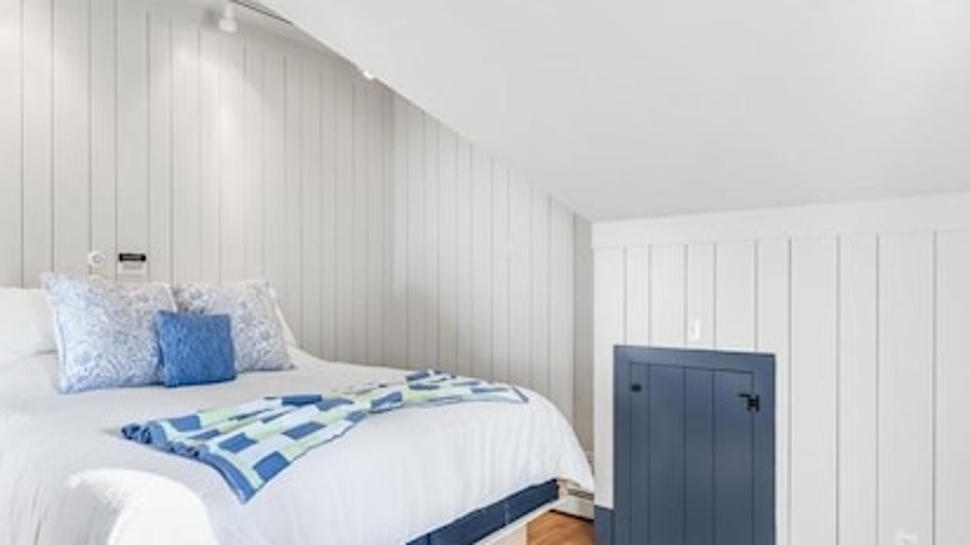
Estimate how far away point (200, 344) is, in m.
2.654
